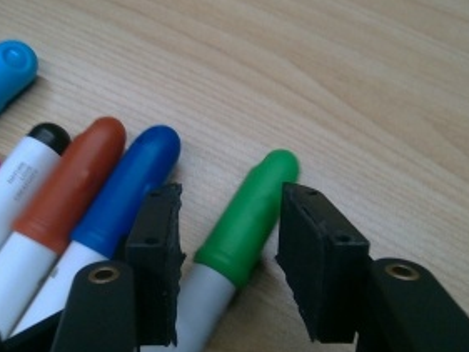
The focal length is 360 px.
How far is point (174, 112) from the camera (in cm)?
13.9
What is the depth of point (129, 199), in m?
0.107
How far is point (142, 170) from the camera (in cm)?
11.1
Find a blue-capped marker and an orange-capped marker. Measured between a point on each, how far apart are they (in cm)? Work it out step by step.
Blue-capped marker: at (147, 162), depth ≈ 11.2 cm
Orange-capped marker: at (2, 292), depth ≈ 9.7 cm
Gap across the image ≈ 5.1 cm
Depth gap = 11.2 - 9.7 = 1.5 cm
Distance = √(gap across the image² + depth gap²) = √(5.1² + 1.5²) = 5.3 cm
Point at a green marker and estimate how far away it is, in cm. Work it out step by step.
Location: (227, 254)
Opposite edges: (196, 257), (245, 285)
Size in pixels = √((245 - 196)² + (285 - 257)²) = 56 px
Physical size ≈ 1.7 cm
Distance = focal length · physical size / size in pixels = 360 · 1.7 / 56 = 10.9 cm
